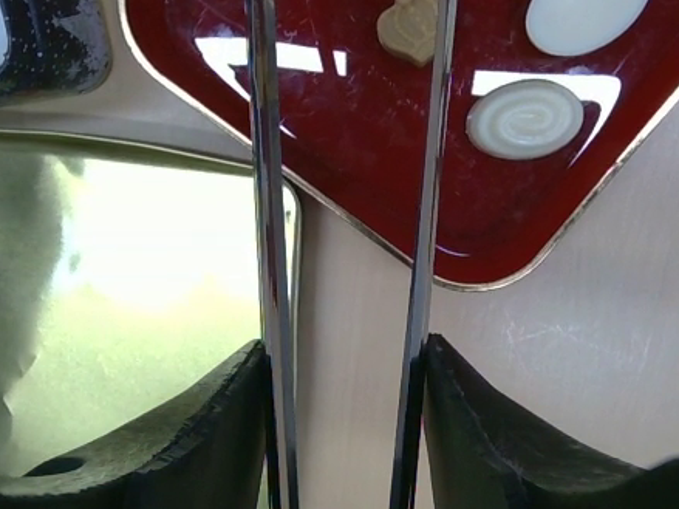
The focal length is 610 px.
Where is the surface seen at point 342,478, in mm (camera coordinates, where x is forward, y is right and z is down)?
(253, 1, 94)

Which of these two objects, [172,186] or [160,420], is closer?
[160,420]

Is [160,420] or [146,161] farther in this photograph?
[146,161]

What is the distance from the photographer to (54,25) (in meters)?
0.191

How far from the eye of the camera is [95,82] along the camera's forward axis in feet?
0.732

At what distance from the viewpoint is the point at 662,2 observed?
0.645 ft

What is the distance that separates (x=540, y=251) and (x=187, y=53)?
0.455 feet

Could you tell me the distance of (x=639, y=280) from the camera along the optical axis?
219 millimetres

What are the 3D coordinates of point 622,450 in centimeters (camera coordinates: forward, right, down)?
(23.4, 11.3, 7.8)

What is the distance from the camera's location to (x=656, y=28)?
198 millimetres

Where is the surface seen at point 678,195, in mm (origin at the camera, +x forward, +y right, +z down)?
(211, 120, -21)

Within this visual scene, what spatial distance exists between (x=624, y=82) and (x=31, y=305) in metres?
0.239

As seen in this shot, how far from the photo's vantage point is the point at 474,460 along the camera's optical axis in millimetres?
76

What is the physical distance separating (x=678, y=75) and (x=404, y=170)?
9.4 cm

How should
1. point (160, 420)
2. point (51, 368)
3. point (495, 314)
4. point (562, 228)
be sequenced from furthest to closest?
point (51, 368), point (495, 314), point (562, 228), point (160, 420)

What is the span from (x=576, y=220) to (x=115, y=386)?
0.194 meters

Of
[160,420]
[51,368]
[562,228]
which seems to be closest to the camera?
[160,420]

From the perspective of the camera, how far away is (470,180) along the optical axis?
0.713ft

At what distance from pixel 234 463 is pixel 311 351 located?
14.6 cm

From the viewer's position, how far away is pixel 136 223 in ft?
0.779

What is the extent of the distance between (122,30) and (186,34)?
1.02 inches

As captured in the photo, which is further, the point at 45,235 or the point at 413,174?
the point at 45,235

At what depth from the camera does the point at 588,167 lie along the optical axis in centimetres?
20.2
